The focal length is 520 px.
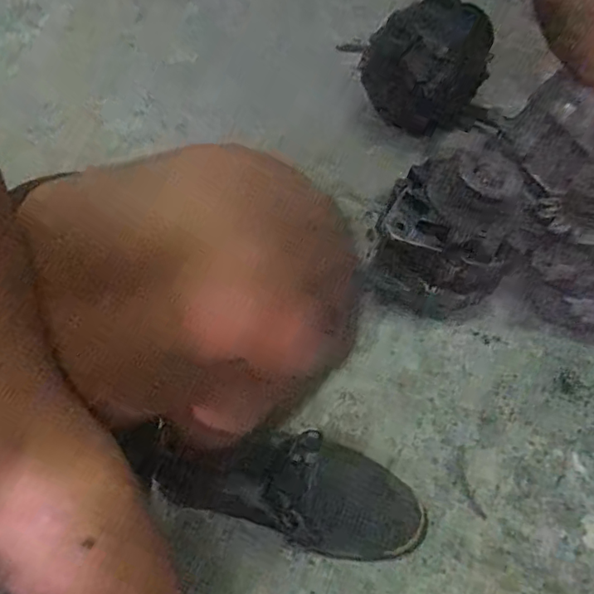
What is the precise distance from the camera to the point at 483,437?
64.8 centimetres

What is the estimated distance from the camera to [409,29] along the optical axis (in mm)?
839

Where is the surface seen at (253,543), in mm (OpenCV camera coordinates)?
(-48, 270, 573)

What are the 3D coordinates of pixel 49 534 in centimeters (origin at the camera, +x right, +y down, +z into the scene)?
(-11.8, 11.3, 24.9)

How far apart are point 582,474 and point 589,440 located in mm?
46

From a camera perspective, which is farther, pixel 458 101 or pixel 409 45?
pixel 458 101

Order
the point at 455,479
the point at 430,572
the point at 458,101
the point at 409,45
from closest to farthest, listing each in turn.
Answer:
the point at 430,572 → the point at 455,479 → the point at 409,45 → the point at 458,101

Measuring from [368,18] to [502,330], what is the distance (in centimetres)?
59.8

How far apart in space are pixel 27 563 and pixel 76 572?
24 millimetres

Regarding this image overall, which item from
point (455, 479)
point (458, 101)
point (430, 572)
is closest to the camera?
point (430, 572)

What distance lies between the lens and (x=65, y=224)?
23.0 cm

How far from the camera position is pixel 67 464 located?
244mm

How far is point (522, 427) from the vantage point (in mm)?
654

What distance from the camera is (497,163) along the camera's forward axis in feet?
2.080

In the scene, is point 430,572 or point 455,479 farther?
point 455,479

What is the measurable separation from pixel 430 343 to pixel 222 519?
353 millimetres

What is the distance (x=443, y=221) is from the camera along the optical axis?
24.60 inches

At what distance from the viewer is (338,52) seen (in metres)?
1.057

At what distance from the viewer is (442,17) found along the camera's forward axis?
78.1cm

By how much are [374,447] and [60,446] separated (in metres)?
0.460

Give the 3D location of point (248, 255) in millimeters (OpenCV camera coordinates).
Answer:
(-19, -16, 200)

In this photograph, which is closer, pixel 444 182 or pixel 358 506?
pixel 358 506

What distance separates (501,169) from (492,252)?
9.9 centimetres
